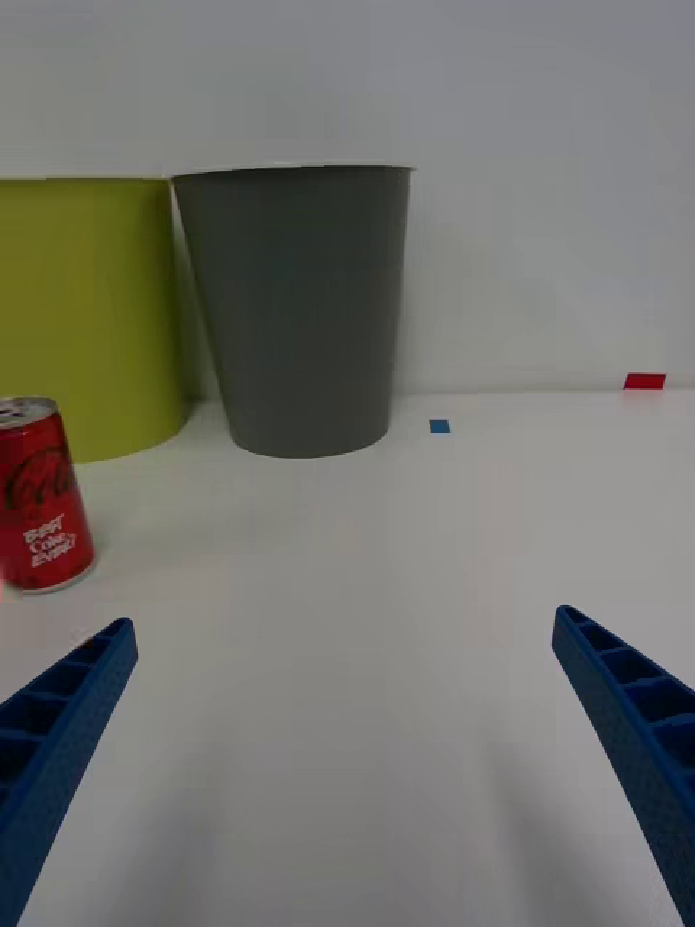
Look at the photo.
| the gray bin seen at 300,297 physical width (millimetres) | 165 |
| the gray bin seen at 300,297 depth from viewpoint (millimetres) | 434 |
